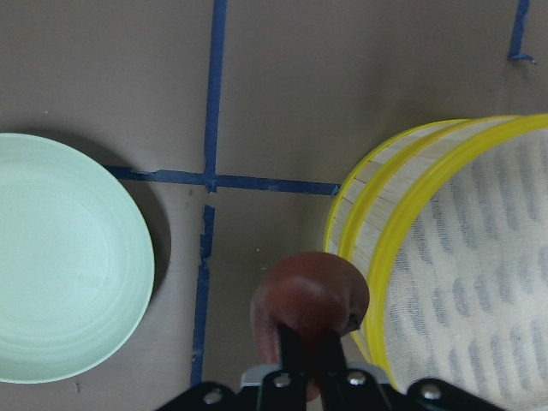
Tell me whether the surface at column 408, row 162 is closer to the camera than the surface at column 88, row 384.
[A] Yes
[B] No
A
What's the depth to the surface at column 223, row 66?
[A] 557 mm
[B] 103 mm
[C] 317 mm
[D] 180 mm
C
What's the camera depth reading for the surface at column 430, row 221?
[A] 470 mm
[B] 262 mm
[C] 843 mm
B
Determine whether the surface at column 533, row 226 or the surface at column 101, row 319 is closer to the camera.
[A] the surface at column 533, row 226
[B] the surface at column 101, row 319
A
Distance, the surface at column 101, row 319 to the surface at column 223, row 66?
[A] 1097 mm
[B] 234 mm
[C] 506 mm
[D] 2375 mm
B
What depth does the camera see the surface at column 39, row 110 at?
[A] 311 mm
[B] 1426 mm
[C] 145 mm
[D] 665 mm
A
distance the surface at column 88, row 384 and the surface at column 430, row 221
[A] 171 mm
[B] 323 mm
B
